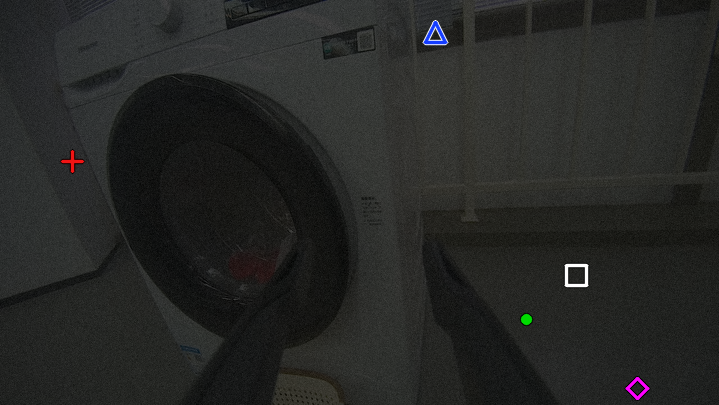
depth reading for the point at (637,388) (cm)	51.0
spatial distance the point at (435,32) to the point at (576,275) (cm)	97.6
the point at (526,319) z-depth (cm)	73.6
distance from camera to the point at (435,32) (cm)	101.5
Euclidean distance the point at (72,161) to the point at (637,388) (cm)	235.5
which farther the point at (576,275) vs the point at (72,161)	point at (72,161)
